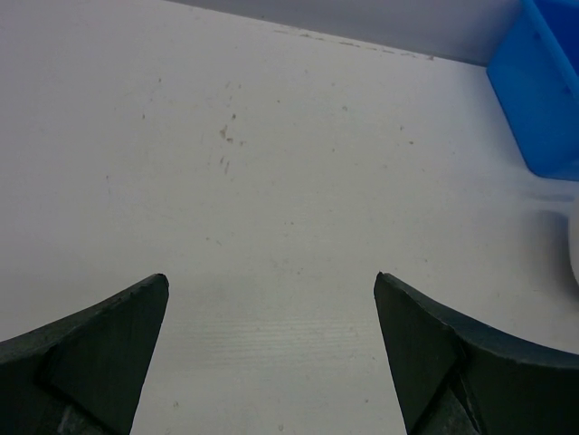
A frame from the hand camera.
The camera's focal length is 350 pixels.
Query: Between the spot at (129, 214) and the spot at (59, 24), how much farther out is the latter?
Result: My estimate is 3.5 in.
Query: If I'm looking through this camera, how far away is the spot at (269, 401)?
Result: Close to 12.3 in.
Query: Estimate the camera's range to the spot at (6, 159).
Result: 13.7 in, roughly.
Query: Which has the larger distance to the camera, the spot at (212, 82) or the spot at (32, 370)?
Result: The spot at (212, 82) is more distant.
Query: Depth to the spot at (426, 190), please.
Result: Looks like 18.7 in.
